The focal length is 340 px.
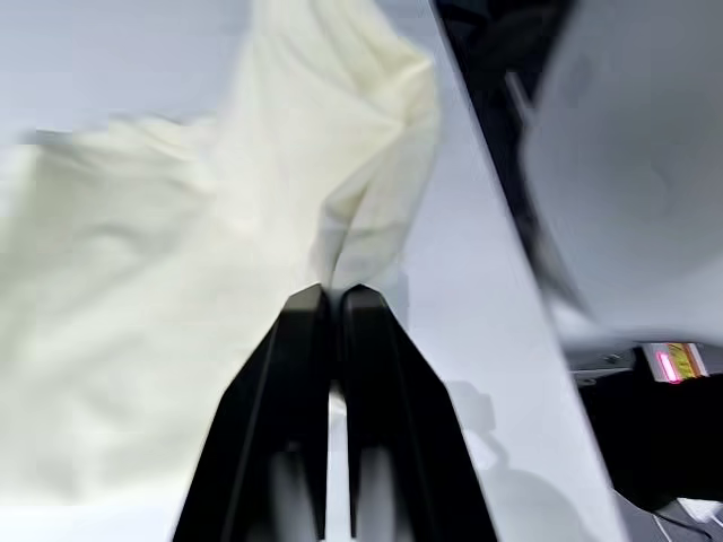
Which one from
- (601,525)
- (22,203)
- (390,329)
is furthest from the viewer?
(22,203)

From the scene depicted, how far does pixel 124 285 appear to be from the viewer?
0.20 m

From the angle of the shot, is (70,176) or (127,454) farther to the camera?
(70,176)

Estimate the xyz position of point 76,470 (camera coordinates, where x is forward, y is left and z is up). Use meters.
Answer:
(0.159, 0.133, -0.086)

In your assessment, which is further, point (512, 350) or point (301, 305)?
point (512, 350)

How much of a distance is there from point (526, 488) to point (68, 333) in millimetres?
252

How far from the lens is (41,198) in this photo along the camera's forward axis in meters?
0.22

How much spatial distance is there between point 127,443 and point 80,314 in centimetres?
8.0

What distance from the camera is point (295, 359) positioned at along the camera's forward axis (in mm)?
65

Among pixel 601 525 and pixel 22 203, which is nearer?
pixel 601 525

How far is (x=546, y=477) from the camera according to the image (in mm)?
168

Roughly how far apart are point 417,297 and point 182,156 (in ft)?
0.65

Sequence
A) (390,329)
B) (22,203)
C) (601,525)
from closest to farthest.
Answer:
(390,329) < (601,525) < (22,203)

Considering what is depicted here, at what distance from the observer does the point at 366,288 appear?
0.281 feet

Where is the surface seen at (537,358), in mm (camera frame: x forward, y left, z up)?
(196, -101, -41)

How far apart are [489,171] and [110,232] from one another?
254mm

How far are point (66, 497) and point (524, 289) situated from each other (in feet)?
0.87

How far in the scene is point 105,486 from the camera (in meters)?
0.16

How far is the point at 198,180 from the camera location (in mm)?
240

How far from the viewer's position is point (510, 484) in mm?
167

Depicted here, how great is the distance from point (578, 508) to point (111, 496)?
0.716 feet

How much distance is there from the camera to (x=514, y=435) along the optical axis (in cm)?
17.7

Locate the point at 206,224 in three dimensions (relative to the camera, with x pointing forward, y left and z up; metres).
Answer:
(0.225, 0.101, 0.041)
